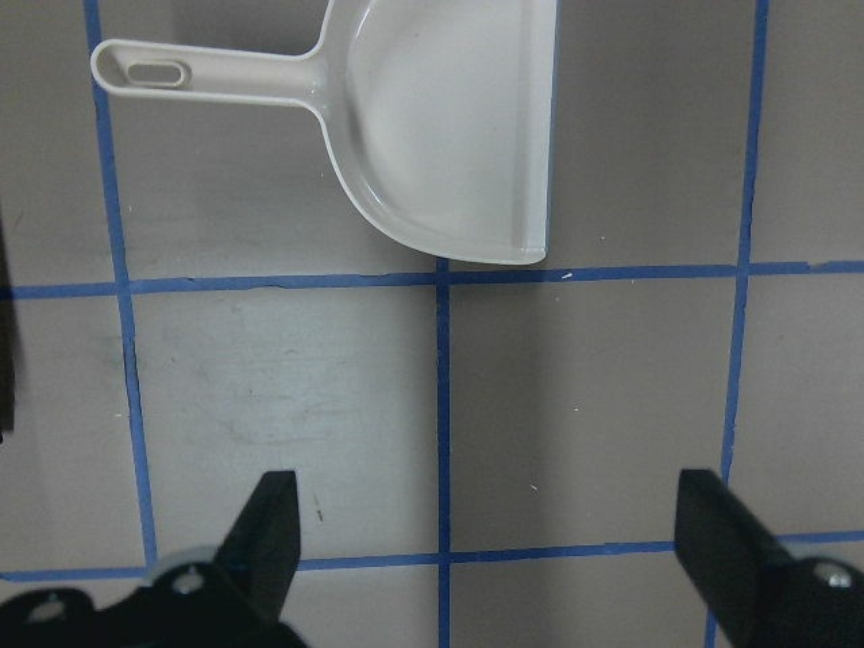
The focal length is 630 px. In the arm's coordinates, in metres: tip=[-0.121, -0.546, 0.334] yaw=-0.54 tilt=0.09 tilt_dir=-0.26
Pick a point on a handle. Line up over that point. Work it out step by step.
Handle: at (132, 68)
Going straight down, the gripper lands at: (430, 296)
Error right in the image ≈ -0.171 m
Error up in the image ≈ 0.148 m
Image right, in the arm's axes = (cos(yaw), sin(yaw)) = (cos(-0.54), sin(-0.54)) = (0.858, -0.514)
Image up, in the arm's axes = (-sin(yaw), cos(yaw)) = (0.514, 0.858)
Move = error right × image right + error up × image up = -0.171 × (0.858, -0.514) + 0.148 × (0.514, 0.858) = (-0.071, 0.215) m
Goal = tip + move = (-0.121, -0.546) + (-0.071, 0.215) = (-0.192, -0.331) m
Length of the move = √((-0.071)² + 0.215²) = 0.226 m
Lined up before the move (within 0.02 m)? 0.226 ≥ 0.02, so no
